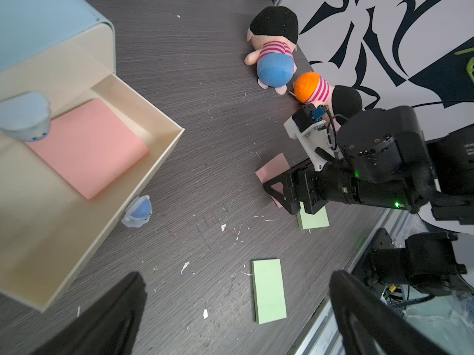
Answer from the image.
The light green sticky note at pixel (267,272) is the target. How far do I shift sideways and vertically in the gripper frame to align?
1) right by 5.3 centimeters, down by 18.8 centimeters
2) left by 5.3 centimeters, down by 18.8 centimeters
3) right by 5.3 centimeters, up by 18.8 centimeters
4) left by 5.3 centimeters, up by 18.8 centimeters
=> 1) right by 5.3 centimeters, down by 18.8 centimeters
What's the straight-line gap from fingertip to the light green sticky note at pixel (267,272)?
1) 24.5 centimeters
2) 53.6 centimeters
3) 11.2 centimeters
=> 1) 24.5 centimeters
